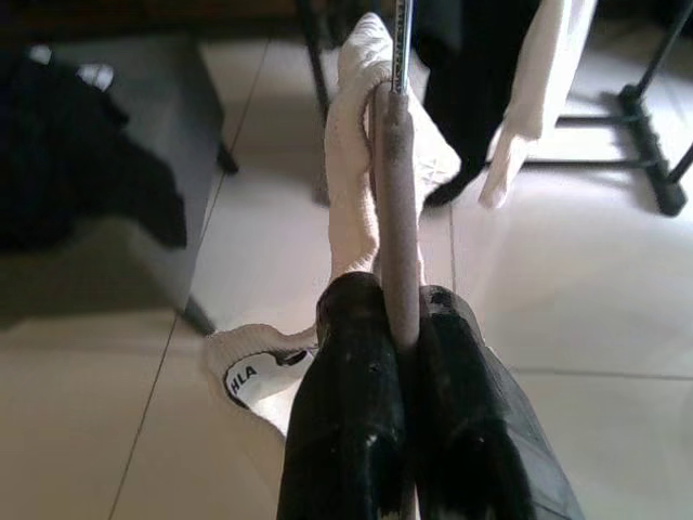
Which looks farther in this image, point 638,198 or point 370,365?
point 638,198

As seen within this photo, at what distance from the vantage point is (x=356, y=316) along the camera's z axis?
2.69 inches

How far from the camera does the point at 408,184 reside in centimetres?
7.6

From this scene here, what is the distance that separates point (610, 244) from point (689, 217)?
0.180 meters

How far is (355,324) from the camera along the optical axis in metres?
0.067

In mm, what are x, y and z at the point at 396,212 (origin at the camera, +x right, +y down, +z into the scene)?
(8, -8, 74)

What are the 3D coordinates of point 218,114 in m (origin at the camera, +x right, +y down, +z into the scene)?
(-0.269, -0.303, 0.887)

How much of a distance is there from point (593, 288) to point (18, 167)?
3.052 feet

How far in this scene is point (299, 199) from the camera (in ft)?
3.206

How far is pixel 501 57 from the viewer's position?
52.9 cm

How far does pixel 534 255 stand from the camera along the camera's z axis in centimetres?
85.5

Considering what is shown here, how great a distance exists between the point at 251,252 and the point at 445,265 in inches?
15.72

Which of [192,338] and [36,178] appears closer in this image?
[36,178]

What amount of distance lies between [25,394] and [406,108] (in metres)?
1.011

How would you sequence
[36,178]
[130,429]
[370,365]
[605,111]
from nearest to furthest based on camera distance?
[370,365] < [36,178] < [130,429] < [605,111]

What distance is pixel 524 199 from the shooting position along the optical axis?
92.0 cm

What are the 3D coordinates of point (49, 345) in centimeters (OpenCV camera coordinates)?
(-60.3, 16.6, 86.6)

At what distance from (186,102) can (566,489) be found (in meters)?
0.844

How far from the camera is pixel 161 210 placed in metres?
0.599

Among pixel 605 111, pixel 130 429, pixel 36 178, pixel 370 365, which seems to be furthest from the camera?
pixel 605 111

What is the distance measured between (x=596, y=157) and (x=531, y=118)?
1.859ft

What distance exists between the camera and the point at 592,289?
81.9 cm

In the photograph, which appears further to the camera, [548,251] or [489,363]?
[548,251]
